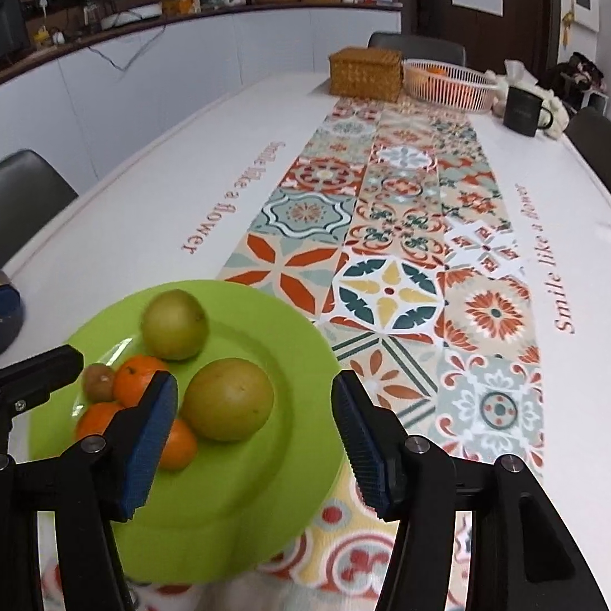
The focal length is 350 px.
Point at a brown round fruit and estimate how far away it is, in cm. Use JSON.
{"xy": [228, 398], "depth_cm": 17.5}
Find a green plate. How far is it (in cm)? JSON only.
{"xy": [213, 519], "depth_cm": 16.0}
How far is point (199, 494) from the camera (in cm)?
17.5
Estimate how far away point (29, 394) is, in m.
0.102
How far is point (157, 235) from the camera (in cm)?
36.8
